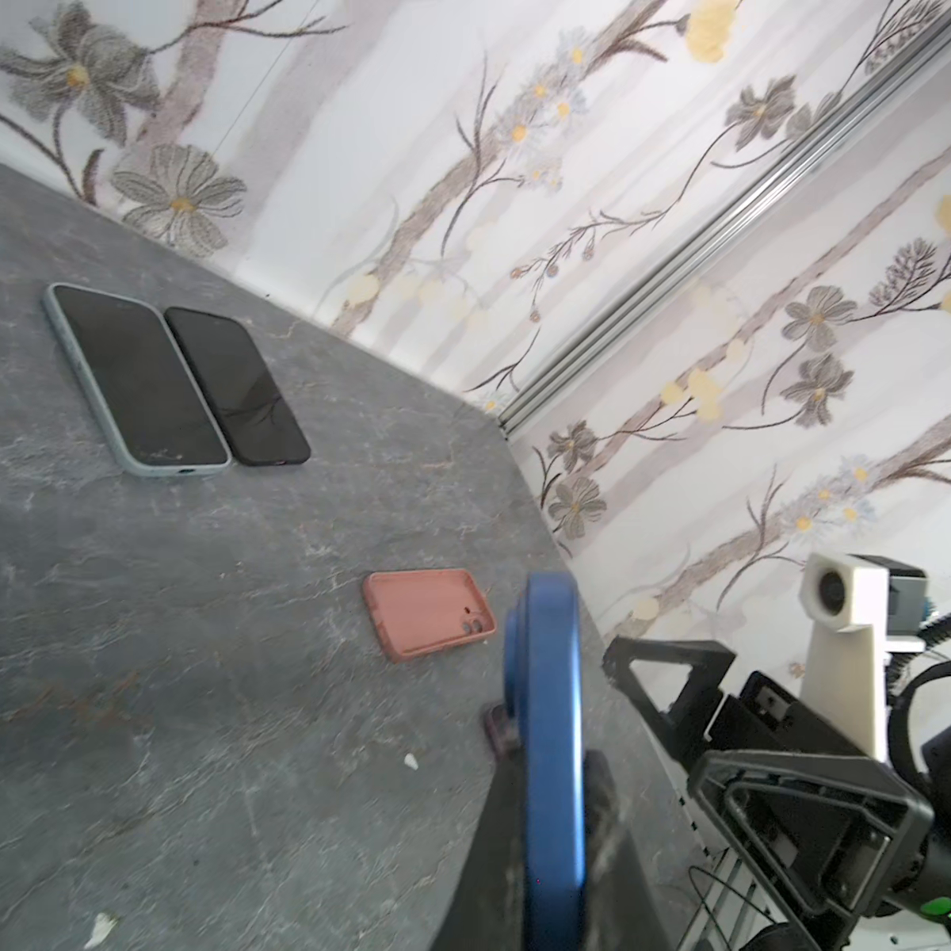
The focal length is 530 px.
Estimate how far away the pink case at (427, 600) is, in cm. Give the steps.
True span ≈ 7.4 cm
Endpoints: (419, 570), (440, 649)
Apparent span = √((440 - 419)² + (649 - 570)²) = 82 px
Distance = focal length · true span / apparent span = 530 · 7.4 / 82 = 47.8 cm
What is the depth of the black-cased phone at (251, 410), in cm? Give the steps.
True span ≈ 15.1 cm
Endpoints: (202, 312), (278, 464)
Apparent span = √((278 - 202)² + (464 - 312)²) = 170 px
Distance = focal length · true span / apparent span = 530 · 15.1 / 170 = 47.1 cm
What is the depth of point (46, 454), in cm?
30.9
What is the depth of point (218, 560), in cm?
36.0
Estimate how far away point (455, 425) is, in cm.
80.0
